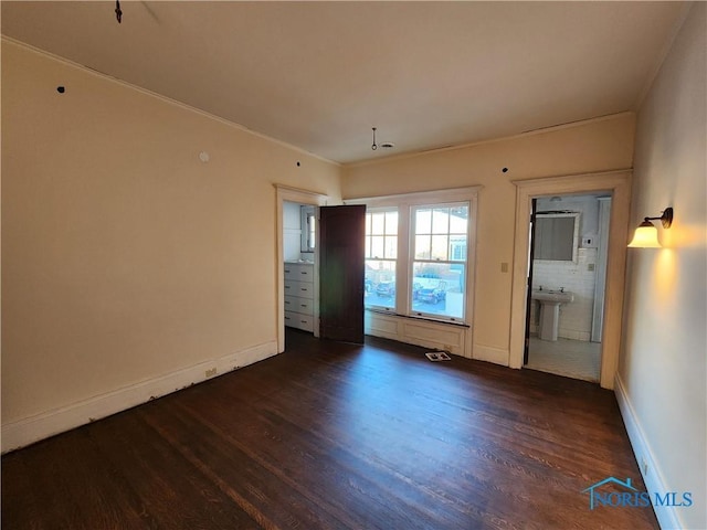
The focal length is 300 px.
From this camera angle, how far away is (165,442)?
7.47ft

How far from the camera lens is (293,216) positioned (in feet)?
19.4

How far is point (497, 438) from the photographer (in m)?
2.34

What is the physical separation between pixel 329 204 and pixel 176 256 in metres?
2.46

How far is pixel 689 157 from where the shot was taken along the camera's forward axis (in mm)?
1556

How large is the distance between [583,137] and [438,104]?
1673 mm

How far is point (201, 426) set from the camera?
2.47 meters

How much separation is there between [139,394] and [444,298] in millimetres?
3653

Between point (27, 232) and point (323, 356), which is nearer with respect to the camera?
point (27, 232)

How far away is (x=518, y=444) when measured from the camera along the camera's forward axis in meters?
2.28

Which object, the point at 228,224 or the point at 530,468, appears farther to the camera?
the point at 228,224

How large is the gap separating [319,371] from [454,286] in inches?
84.0

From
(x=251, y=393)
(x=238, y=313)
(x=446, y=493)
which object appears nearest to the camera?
(x=446, y=493)

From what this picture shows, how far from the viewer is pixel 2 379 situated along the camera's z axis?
2082mm

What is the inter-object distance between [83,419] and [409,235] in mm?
3988

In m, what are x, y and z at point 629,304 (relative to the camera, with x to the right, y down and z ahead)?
(2.53, 0.36, 2.79)

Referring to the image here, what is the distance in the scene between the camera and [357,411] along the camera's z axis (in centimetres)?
272

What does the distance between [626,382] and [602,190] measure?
1.86 meters

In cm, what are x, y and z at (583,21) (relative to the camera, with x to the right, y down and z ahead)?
(134, -142, 177)

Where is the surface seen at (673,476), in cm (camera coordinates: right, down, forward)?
(161, 106, 153)

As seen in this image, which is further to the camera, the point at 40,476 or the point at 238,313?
the point at 238,313

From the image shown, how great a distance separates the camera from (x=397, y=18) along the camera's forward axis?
1.76 metres

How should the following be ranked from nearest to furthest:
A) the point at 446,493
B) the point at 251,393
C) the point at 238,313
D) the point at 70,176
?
1. the point at 446,493
2. the point at 70,176
3. the point at 251,393
4. the point at 238,313
